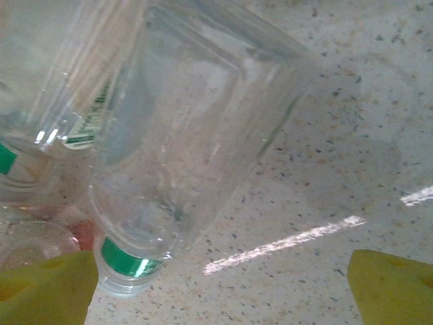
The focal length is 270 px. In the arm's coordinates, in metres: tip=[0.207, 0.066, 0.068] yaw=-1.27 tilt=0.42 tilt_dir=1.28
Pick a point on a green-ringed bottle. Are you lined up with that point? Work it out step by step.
Green-ringed bottle: pixel (183, 135)
Spot straight below the gripper: (257, 204)
Gap right in the image ≈ -0.009 m
Gap up in the image ≈ 0.046 m
Image right, in the arm's axes = (cos(yaw), sin(yaw)) = (cos(-1.27), sin(-1.27)) = (0.296, -0.955)
Image up, in the arm's axes = (-sin(yaw), cos(yaw)) = (0.955, 0.296)
Move = gap right · image right + gap up · image up = -0.009 · (0.296, -0.955) + 0.046 · (0.955, 0.296) = (0.041, 0.022) m
Goal = tip + move = (0.207, 0.066) + (0.041, 0.022) = (0.248, 0.088) m
Length of the move = √(0.041² + 0.022²) = 0.047 m
Lined up (within 0.02 m)? 0.047 ≥ 0.02, so no
